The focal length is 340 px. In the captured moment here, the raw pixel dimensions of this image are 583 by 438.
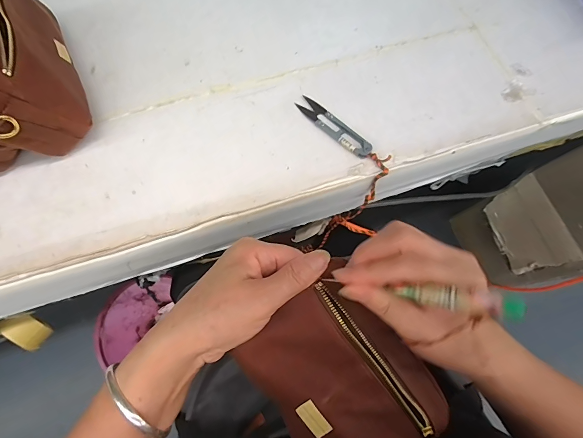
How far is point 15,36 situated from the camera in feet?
0.917

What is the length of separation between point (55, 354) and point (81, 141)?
1154 mm

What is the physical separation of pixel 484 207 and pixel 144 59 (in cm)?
88.3

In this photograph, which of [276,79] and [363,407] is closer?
[363,407]

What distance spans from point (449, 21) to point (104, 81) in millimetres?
448

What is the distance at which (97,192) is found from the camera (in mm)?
337

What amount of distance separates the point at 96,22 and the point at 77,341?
1.152m

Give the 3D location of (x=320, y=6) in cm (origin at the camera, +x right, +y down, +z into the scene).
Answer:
(3.7, -28.4, 45.5)

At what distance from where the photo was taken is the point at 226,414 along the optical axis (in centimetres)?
42.4

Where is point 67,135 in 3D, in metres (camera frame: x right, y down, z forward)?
(-0.230, -0.086, 0.325)

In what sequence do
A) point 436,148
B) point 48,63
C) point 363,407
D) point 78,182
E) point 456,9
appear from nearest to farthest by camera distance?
point 363,407
point 48,63
point 78,182
point 436,148
point 456,9

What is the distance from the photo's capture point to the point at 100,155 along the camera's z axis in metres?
0.351

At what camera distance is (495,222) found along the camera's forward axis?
3.018 ft

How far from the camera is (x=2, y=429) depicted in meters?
1.069

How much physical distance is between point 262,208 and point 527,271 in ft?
2.654

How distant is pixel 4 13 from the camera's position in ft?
0.918

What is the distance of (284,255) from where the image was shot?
0.249m

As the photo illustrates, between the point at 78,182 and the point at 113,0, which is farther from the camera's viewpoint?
the point at 113,0

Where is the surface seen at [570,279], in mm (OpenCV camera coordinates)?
(639, 139, 834)

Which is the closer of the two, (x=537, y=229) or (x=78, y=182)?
(x=78, y=182)

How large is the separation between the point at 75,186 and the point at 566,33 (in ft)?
2.080

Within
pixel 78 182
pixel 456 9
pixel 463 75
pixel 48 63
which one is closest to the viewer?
pixel 48 63

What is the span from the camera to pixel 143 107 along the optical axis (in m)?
0.376
